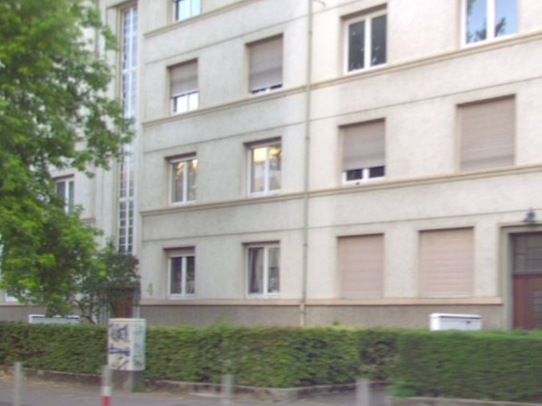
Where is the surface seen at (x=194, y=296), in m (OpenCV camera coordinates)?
(-2.44, 2.96, 25.55)

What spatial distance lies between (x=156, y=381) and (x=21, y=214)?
18.7 ft

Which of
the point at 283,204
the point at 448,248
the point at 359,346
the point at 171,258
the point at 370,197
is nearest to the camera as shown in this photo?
the point at 359,346

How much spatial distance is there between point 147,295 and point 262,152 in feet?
20.9

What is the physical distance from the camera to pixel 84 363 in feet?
55.5

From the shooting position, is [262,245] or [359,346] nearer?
[359,346]

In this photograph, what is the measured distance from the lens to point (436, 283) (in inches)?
773

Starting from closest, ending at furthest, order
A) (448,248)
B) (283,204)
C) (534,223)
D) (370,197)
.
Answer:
(534,223) < (448,248) < (370,197) < (283,204)

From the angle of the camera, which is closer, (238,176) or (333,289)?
(333,289)

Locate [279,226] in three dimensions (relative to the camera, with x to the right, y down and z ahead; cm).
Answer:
(28, 67, 2326)

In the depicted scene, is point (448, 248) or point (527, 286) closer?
point (527, 286)

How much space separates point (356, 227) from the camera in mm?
21289

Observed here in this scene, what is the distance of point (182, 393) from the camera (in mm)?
14423

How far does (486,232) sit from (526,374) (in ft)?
27.4

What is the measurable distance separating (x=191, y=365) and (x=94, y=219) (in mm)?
16204

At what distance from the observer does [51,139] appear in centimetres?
1901

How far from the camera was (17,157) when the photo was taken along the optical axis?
772 inches

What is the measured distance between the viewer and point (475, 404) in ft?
34.9

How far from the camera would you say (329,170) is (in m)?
22.2

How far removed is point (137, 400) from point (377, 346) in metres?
4.63

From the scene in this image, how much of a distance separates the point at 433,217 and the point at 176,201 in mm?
10711

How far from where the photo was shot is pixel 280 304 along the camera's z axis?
74.7ft

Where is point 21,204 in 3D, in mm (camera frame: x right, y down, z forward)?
(-5615, 78, 18519)
